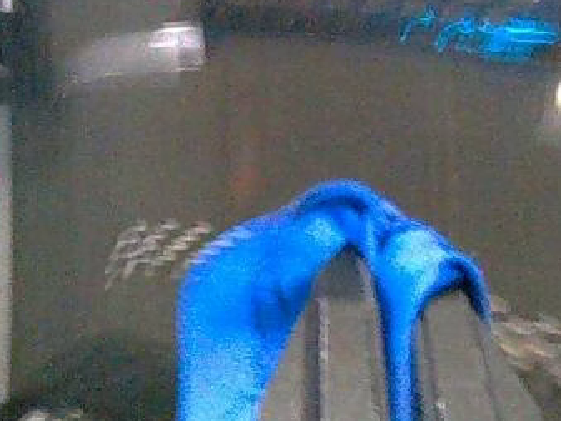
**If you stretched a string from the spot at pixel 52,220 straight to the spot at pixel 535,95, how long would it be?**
About 31.1 centimetres apart.

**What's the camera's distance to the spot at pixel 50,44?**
Approximately 40.7 centimetres.

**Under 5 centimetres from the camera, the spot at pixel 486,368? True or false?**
False.

